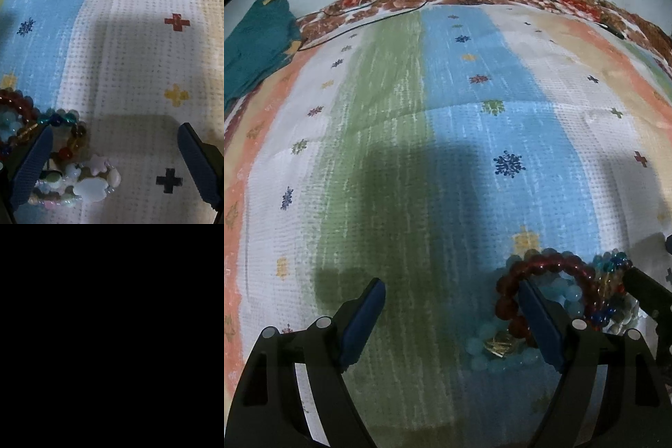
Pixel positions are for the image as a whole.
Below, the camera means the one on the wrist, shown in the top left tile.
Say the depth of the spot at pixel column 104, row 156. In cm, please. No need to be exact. 12 centimeters or so.
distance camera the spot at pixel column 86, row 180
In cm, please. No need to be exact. 12 centimeters or so.
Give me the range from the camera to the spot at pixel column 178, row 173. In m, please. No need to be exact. About 0.11 meters.
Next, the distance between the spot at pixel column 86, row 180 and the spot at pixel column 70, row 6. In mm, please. Straight line: 148 millimeters.
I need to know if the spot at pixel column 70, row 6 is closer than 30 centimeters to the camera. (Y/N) Y
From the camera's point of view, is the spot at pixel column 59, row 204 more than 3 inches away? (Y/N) Y
